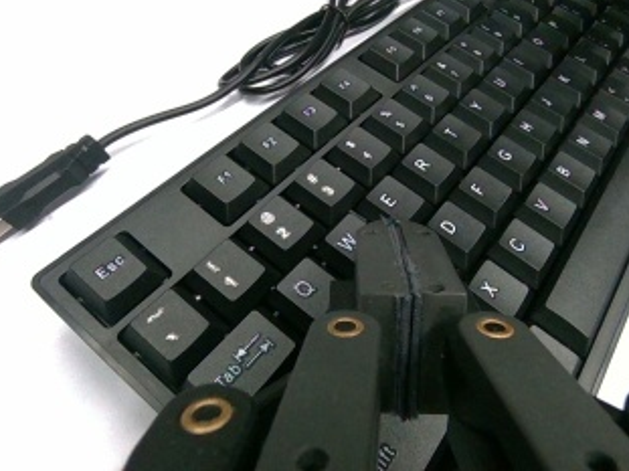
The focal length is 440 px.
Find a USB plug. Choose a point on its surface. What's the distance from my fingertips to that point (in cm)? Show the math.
Where the fingertips would meet: pixel (391, 257), depth ≈ 11.4 cm
USB plug: pixel (27, 197), depth ≈ 13.0 cm
Ahead = object depth - fingertip depth = 13.0 - 11.4 = 1.6 cm
Right of the fingertips ≈ -10.7 cm
Down from the fingertips ≈ -1.7 cm
Straight-line distance = √(ahead² + right² + down²) = √(1.6² + (-10.7)² + (-1.7)²) = 11.0 cm
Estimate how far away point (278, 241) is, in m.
0.12
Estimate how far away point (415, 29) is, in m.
0.18
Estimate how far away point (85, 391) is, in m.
0.11
